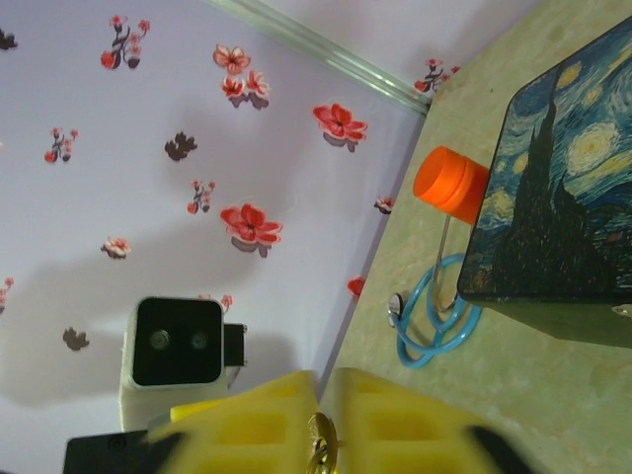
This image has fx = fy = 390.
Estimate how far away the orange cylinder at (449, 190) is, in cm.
33.1
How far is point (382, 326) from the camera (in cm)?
54.8
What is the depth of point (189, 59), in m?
0.720
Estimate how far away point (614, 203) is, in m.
0.182
